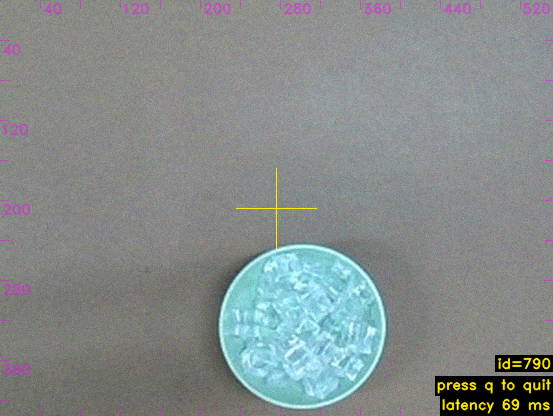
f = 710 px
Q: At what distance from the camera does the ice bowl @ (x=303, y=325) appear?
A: 584 millimeters
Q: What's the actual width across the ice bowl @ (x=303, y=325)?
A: 135 millimeters
